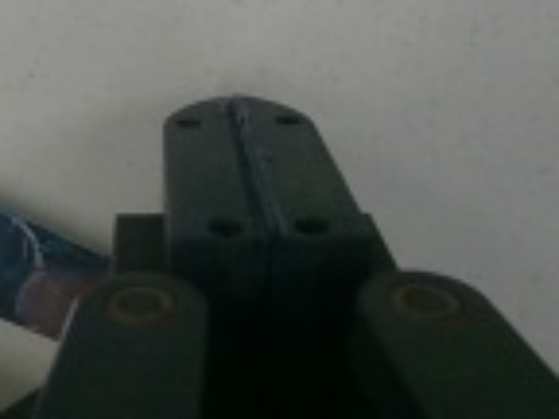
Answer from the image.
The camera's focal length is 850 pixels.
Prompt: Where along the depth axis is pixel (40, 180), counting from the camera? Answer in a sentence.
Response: From the lens, pixel (40, 180) is about 5 inches away.

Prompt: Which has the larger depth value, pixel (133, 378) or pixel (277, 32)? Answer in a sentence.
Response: Comparing how far pixel (133, 378) and pixel (277, 32) are from the camera, the farther is pixel (277, 32).

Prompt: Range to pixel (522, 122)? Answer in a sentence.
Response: The depth of pixel (522, 122) is 5 inches.

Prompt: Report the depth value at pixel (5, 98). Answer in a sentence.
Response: Judging by eye, pixel (5, 98) is 4 inches from the camera.

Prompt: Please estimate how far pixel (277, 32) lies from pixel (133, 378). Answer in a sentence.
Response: Going straight from pixel (277, 32) to pixel (133, 378) covers 3 inches.

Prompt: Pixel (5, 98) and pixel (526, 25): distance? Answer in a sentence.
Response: The distance separating pixel (5, 98) and pixel (526, 25) is roughly 3 inches.

